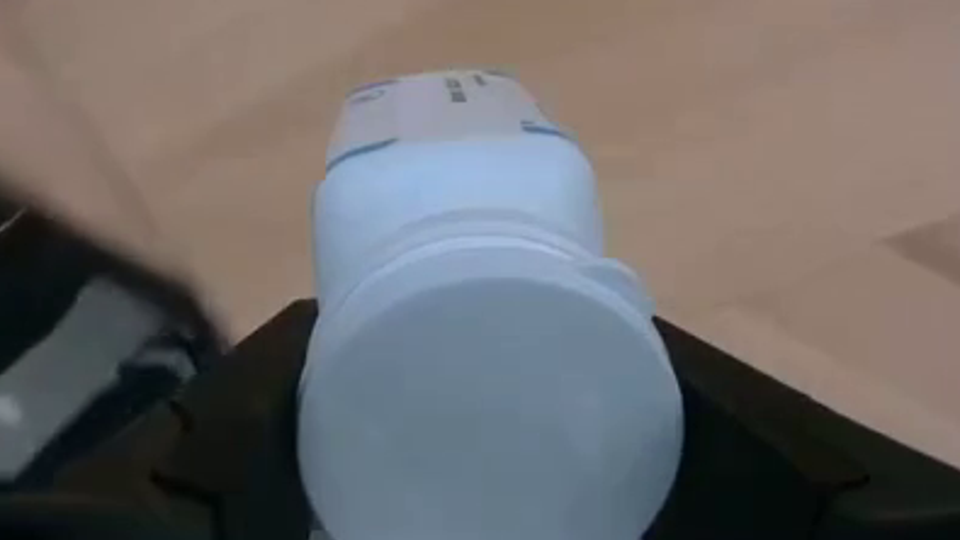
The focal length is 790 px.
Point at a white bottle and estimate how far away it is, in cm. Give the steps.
Pixel: (492, 441)
Opposite edges: (314, 336), (657, 336)
Apparent size = 657 - 314 = 343 px
Actual size: about 3.4 cm
Distance from the camera = focal length * actual size / apparent size = 790 * 3.4 / 343 = 7.8 cm
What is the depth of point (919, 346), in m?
0.287
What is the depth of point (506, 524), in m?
0.082
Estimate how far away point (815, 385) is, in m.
0.299
